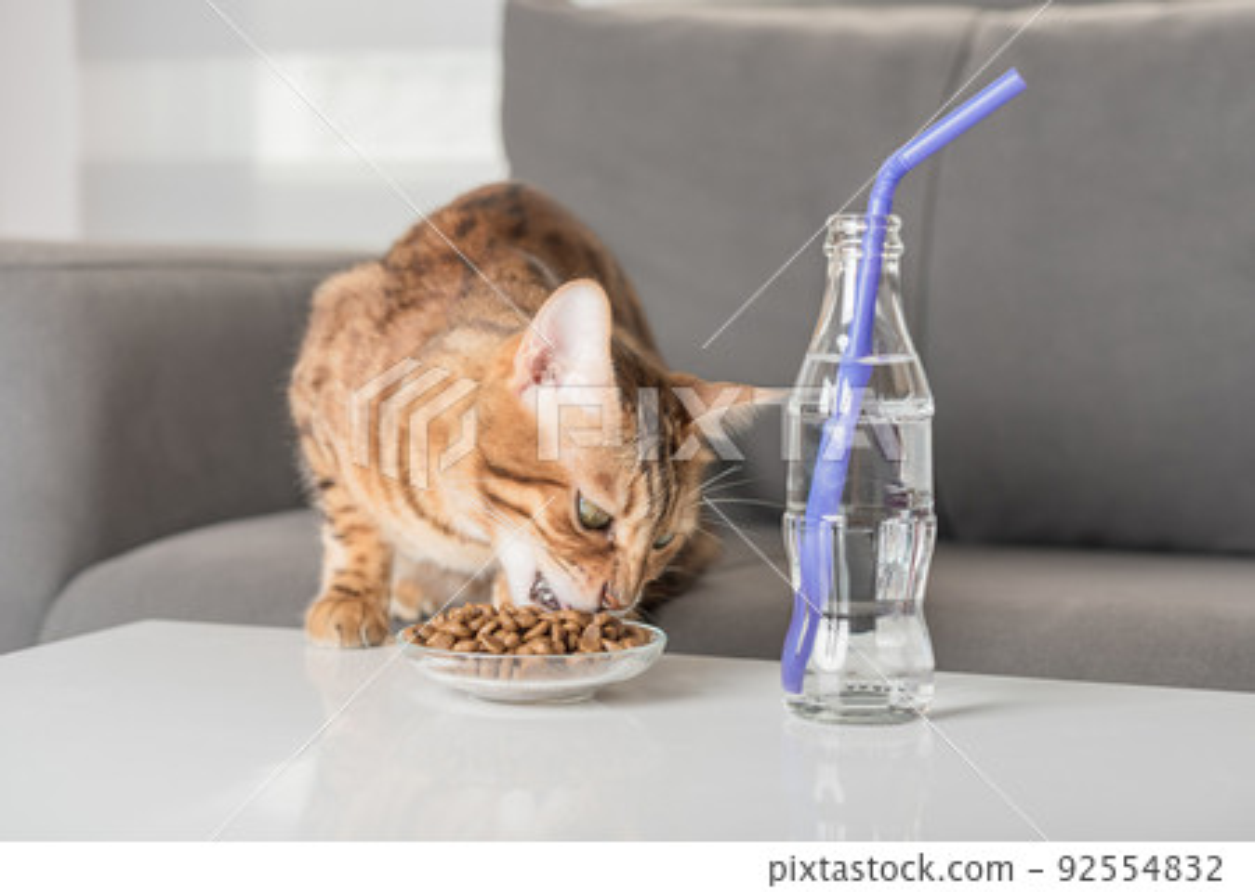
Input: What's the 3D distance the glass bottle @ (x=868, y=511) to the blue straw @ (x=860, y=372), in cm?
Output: Around 5.7 centimeters.
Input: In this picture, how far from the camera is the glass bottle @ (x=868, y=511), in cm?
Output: Around 83.6 centimeters.
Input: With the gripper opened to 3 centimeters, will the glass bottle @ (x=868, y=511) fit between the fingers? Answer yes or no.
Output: No.
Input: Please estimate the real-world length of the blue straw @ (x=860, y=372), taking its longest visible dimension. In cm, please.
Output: Around 24.8 centimeters.
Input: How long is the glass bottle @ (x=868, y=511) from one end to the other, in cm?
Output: Around 19.3 centimeters.
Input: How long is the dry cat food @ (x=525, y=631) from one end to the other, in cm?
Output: Around 9.5 centimeters.
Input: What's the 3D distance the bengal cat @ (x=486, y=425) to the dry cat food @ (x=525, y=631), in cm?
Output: Around 14.6 centimeters.
